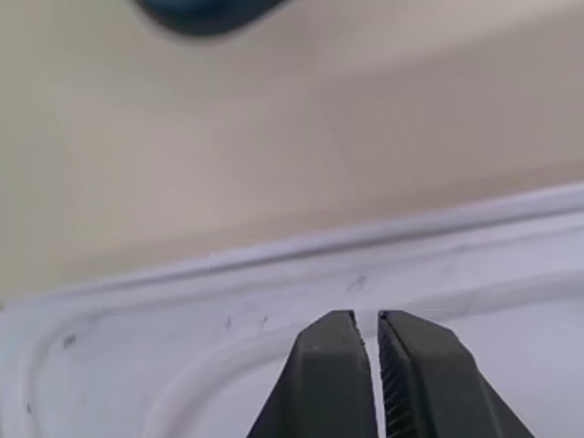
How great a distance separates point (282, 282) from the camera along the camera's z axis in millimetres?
142

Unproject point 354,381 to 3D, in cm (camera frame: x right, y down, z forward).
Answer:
(0.7, 1.8, 7.3)

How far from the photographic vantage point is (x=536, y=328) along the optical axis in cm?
14.3

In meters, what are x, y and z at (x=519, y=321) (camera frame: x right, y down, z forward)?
(0.050, 0.023, 0.144)

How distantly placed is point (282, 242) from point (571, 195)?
0.231 ft

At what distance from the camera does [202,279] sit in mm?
141

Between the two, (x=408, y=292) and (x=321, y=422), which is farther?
(x=408, y=292)

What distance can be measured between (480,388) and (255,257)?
7.9 cm

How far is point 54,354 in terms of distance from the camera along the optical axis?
13.1cm

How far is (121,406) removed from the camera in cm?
12.5

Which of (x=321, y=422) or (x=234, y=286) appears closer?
(x=321, y=422)

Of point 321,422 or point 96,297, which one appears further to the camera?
point 96,297

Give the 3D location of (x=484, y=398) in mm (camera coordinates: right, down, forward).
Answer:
(21, 20, 70)

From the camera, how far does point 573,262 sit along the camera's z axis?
0.493ft

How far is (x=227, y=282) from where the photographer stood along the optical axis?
5.54 inches

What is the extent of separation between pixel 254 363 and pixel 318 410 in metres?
0.064

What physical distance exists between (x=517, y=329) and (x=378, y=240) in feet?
0.120

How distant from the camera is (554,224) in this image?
15.6cm

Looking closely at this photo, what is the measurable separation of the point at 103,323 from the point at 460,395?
0.086m

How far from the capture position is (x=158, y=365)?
5.13 inches

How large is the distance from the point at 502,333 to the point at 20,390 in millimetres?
100
